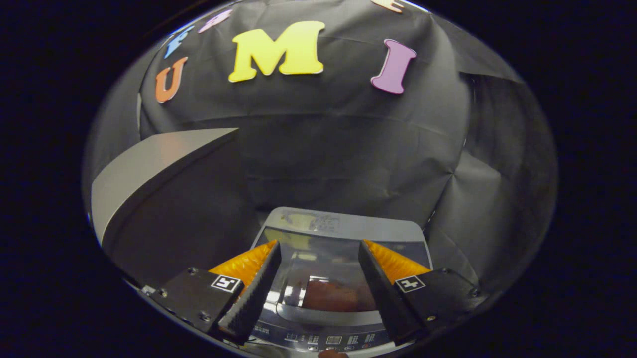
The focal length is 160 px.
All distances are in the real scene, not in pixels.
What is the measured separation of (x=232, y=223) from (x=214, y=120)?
0.553m

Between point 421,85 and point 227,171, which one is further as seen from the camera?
point 421,85

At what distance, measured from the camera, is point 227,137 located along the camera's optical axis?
237 mm

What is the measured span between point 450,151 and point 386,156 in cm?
28.7

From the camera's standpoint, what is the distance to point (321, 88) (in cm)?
46.6

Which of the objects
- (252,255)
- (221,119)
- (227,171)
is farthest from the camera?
(221,119)

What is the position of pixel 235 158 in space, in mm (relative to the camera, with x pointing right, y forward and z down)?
(-171, 278, -50)

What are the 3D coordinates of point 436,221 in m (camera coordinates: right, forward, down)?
(0.505, 0.561, 0.207)

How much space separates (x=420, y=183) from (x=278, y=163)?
2.083 feet

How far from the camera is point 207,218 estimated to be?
202 millimetres

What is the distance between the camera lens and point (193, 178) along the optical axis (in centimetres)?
16.9

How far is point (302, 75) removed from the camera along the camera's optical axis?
0.429m

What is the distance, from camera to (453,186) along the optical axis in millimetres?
487

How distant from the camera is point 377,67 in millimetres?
391

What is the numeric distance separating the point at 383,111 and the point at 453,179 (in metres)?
0.423

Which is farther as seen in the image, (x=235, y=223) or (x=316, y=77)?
(x=316, y=77)

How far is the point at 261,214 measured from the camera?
1.005 metres

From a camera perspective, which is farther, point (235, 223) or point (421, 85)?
point (421, 85)

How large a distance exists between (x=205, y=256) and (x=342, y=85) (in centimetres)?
64.5

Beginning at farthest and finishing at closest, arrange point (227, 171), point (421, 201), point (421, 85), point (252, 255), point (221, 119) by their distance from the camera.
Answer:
point (421, 201)
point (221, 119)
point (421, 85)
point (227, 171)
point (252, 255)

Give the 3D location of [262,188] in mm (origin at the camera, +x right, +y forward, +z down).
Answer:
(-319, 805, 46)

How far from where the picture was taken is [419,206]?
0.636 m

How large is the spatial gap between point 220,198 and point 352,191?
63.1 centimetres
